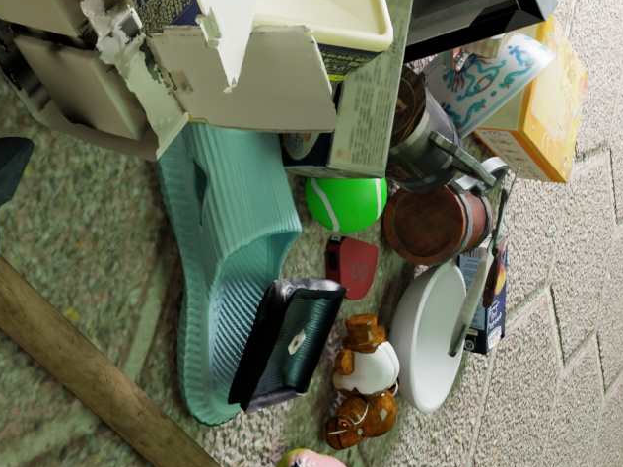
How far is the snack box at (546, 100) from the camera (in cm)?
103.9
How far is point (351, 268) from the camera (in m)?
0.77
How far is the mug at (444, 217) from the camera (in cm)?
87.2
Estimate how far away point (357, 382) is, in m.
0.76
